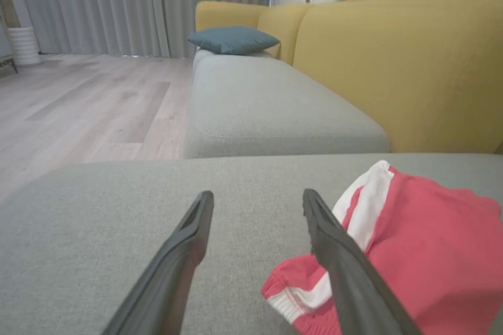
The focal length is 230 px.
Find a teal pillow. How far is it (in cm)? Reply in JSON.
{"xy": [236, 40], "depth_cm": 142.6}
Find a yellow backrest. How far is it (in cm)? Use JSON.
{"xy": [417, 57], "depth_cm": 58.3}
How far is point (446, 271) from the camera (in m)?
0.164
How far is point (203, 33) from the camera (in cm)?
153.4
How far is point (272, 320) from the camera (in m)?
0.173
